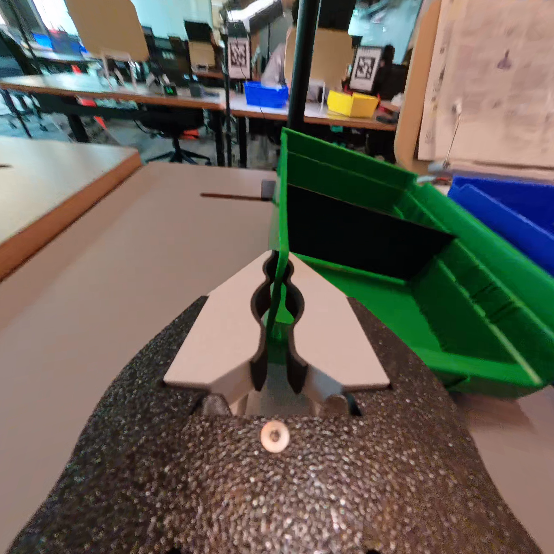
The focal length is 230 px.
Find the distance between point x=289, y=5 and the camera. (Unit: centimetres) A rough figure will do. 118
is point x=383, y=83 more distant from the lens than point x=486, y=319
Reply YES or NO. YES
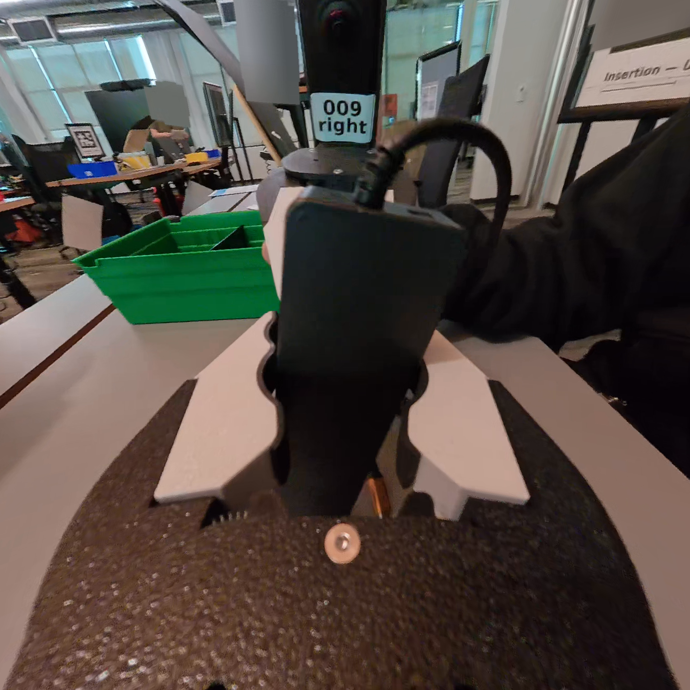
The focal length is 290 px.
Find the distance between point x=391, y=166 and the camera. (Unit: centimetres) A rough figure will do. 7
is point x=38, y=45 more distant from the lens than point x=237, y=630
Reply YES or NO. YES
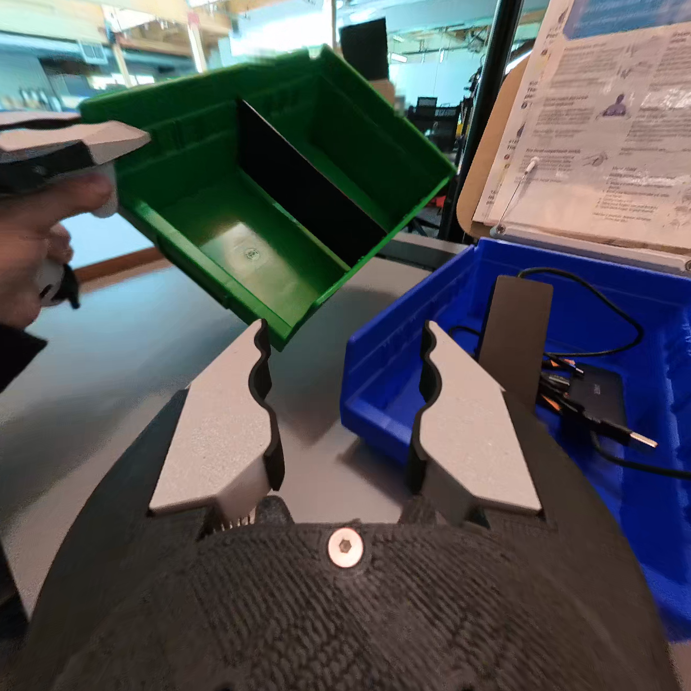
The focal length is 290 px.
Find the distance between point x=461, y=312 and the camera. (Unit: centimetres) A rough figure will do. 39
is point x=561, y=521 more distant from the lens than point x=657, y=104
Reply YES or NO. NO
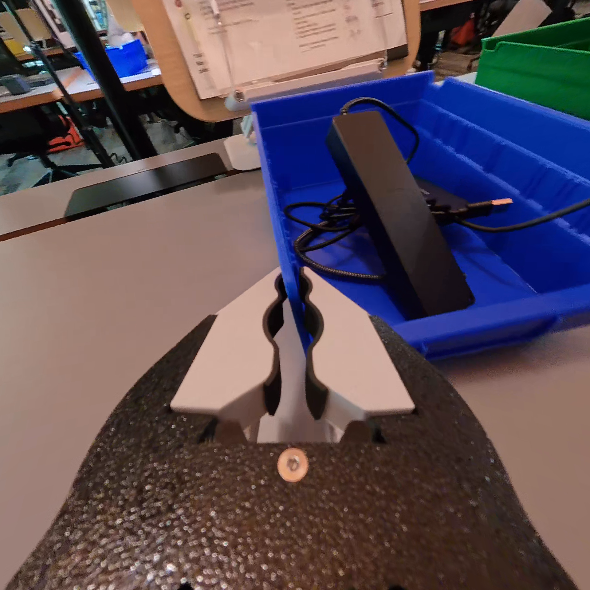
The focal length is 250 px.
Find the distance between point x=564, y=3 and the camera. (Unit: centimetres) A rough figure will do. 200
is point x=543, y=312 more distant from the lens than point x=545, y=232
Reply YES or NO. NO
